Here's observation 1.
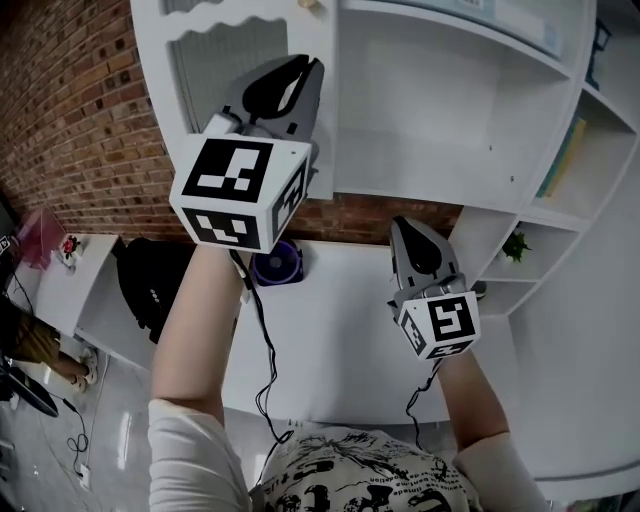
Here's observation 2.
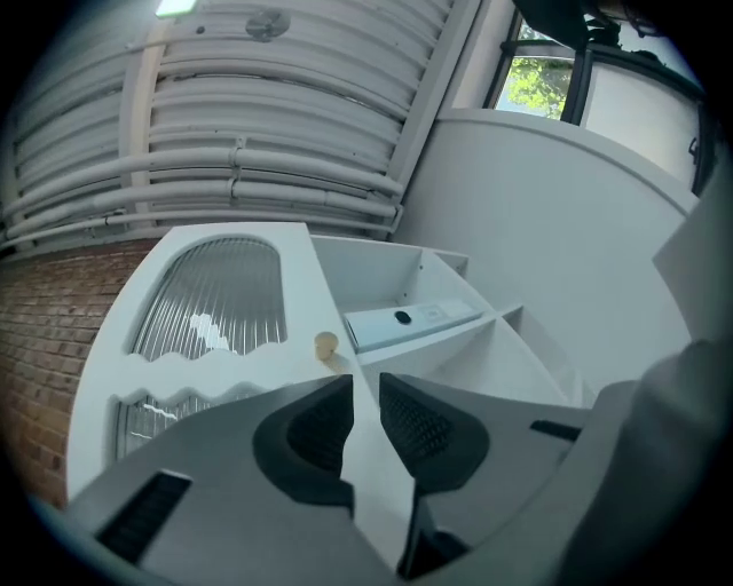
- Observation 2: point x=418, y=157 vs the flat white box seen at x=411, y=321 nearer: flat white box seen at x=411, y=321
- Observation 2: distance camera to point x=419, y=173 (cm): 128.4
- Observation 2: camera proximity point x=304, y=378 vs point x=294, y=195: point x=304, y=378
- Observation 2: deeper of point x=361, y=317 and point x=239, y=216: point x=239, y=216
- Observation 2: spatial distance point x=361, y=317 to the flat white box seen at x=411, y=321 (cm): 8.3
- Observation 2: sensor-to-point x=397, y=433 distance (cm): 8.1
